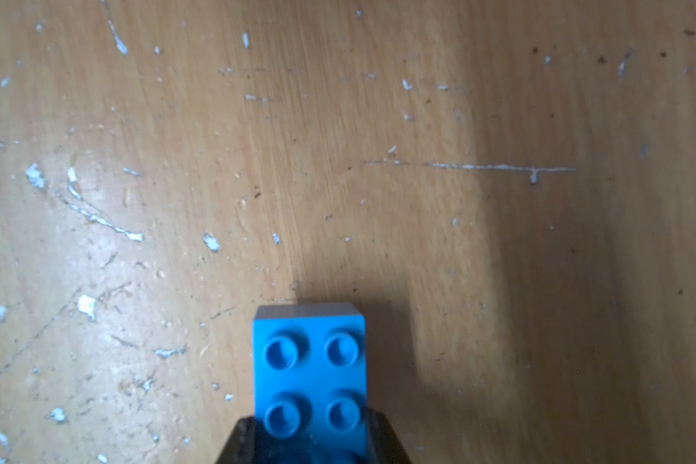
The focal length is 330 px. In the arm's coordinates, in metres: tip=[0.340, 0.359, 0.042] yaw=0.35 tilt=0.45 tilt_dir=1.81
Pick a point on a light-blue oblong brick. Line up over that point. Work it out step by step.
Light-blue oblong brick: pixel (309, 363)
Going straight down, the gripper lands at: (301, 435)
Offset right in the image ≈ 0.002 m
Offset up in the image ≈ 0.022 m
Image right, in the arm's axes = (cos(yaw), sin(yaw)) = (cos(0.35), sin(0.35)) = (0.939, 0.343)
Image up, in the arm's axes = (-sin(yaw), cos(yaw)) = (-0.343, 0.939)
Move = offset right × image right + offset up × image up = 0.002 × (0.939, 0.343) + 0.022 × (-0.343, 0.939) = (-0.006, 0.021) m
Goal = tip + move = (0.340, 0.359) + (-0.006, 0.021) = (0.334, 0.380) m
Distance to move = √((-0.006)² + 0.021²) = 0.022 m
Lined up before the move (within 0.02 m)? 0.022 ≥ 0.02, so no
